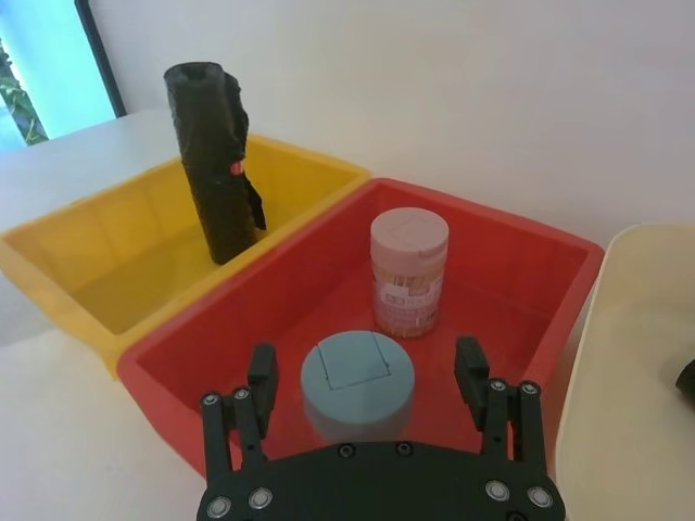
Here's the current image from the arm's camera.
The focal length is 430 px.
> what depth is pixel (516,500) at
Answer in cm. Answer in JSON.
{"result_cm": 9.7}
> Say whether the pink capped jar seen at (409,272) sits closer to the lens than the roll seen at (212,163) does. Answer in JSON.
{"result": true}
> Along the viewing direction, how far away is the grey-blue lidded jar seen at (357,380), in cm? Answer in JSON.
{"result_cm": 18.1}
